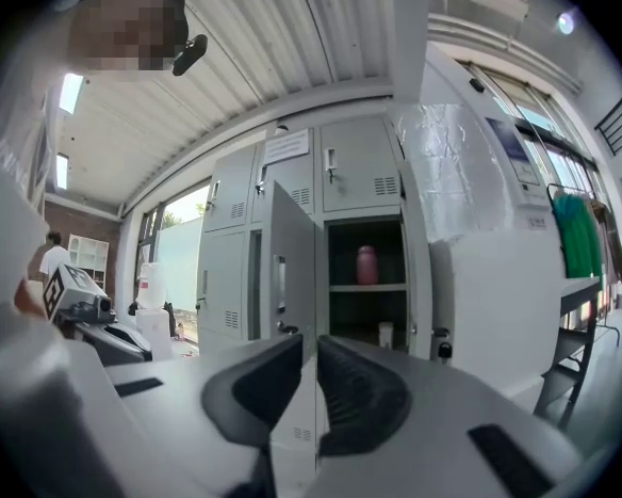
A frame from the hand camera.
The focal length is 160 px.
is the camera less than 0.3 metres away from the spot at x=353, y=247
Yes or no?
No.
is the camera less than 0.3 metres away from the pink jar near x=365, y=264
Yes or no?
No.
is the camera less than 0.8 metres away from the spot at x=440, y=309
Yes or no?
Yes.
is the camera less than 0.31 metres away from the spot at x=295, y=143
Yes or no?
No.
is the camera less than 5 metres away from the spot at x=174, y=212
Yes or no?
Yes.
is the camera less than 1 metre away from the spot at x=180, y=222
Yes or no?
No.
